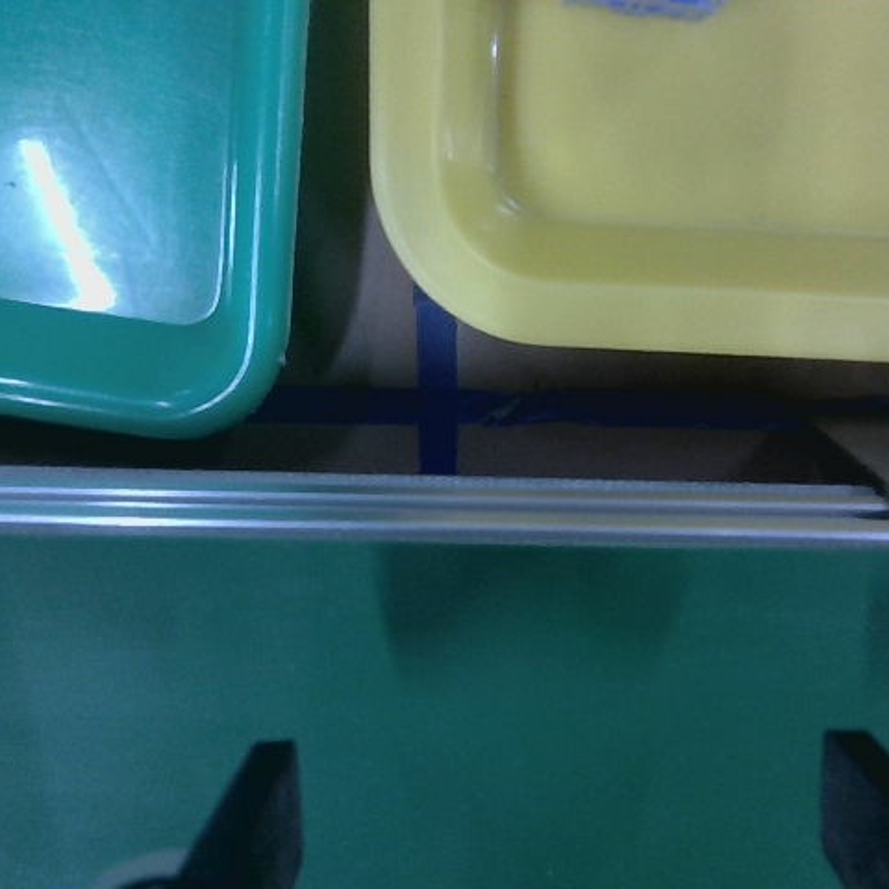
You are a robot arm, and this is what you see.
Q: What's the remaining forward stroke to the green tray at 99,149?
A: 5.2cm
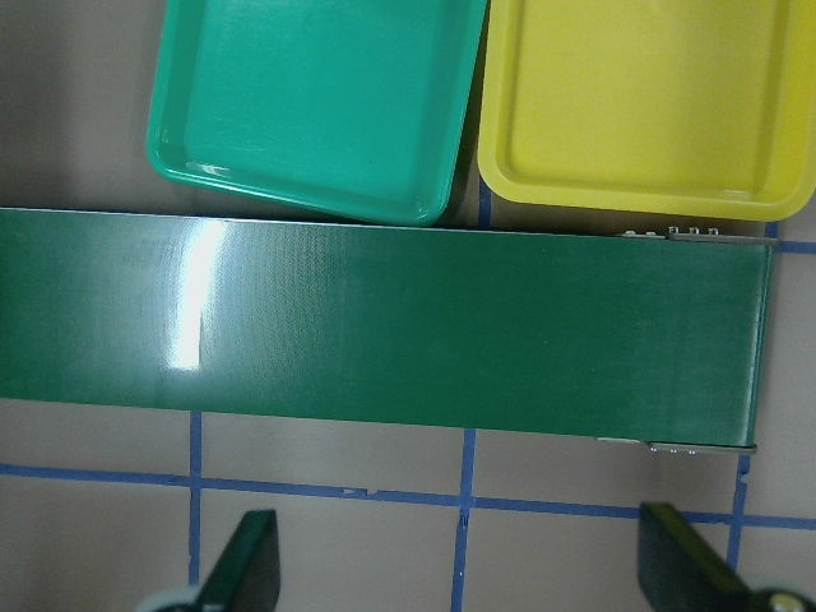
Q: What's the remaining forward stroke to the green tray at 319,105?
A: 36.0cm
